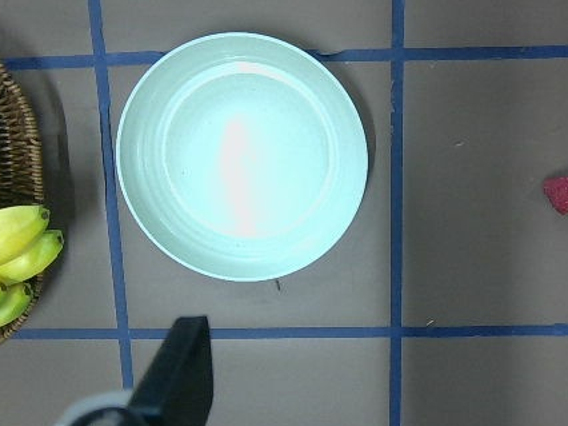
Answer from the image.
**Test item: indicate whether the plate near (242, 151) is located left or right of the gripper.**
Left.

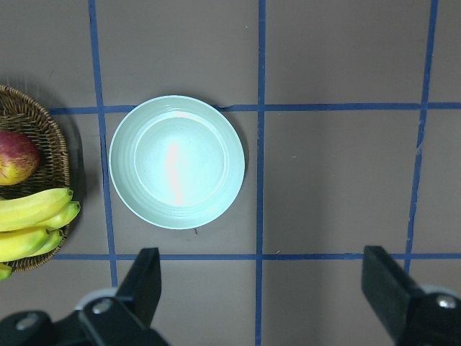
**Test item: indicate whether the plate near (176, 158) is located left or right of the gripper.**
Left.

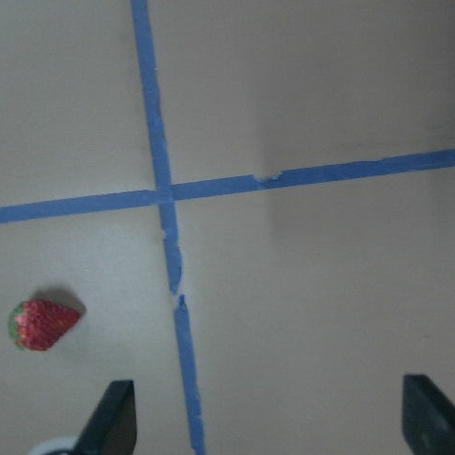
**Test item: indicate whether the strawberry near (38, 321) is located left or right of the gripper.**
Left.

